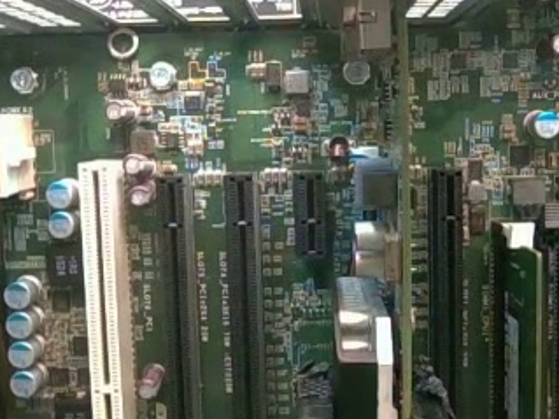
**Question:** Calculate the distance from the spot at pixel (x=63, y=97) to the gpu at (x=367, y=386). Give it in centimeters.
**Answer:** 13 cm

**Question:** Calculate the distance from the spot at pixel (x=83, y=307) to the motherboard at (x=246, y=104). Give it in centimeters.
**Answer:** 8 cm

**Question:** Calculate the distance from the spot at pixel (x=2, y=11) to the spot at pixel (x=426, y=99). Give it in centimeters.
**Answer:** 12 cm

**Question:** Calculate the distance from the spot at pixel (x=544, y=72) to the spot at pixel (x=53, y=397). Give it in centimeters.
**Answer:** 18 cm

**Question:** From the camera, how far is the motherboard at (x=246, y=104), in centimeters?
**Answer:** 21 cm

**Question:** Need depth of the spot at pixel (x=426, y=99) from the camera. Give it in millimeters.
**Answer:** 206 mm

